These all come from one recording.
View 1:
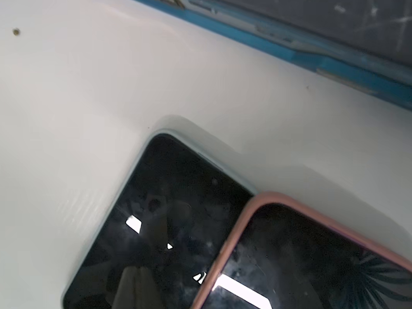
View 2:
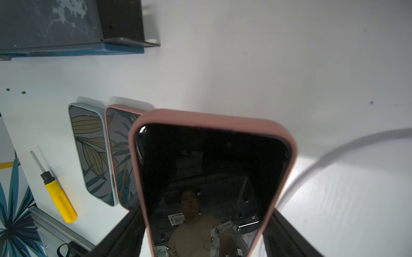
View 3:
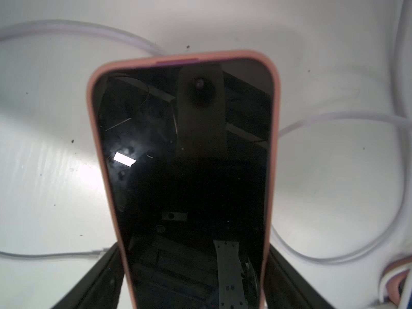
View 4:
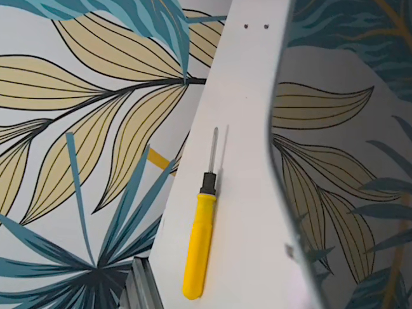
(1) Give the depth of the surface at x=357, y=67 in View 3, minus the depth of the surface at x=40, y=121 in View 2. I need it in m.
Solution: -0.143 m
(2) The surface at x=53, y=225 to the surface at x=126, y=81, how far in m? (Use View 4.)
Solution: 0.215 m
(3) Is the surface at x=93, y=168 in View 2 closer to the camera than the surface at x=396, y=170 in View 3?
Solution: no
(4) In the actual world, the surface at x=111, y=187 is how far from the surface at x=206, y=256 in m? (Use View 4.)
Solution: 0.277 m
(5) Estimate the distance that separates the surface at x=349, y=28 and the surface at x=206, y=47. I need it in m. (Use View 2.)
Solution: 0.092 m
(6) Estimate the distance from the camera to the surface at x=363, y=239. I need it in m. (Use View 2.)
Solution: 0.115 m
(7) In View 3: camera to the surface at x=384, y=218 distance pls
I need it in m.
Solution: 0.151 m
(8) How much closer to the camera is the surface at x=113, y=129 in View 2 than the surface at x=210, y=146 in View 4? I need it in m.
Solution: 0.311 m
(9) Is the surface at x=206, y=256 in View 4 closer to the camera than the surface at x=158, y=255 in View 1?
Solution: no
